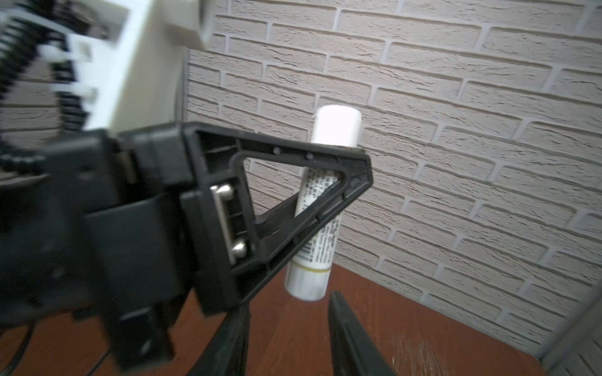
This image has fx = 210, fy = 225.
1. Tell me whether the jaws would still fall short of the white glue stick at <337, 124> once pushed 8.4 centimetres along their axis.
no
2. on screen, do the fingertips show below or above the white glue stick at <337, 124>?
below
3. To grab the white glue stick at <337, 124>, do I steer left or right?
right
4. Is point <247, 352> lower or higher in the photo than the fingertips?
lower
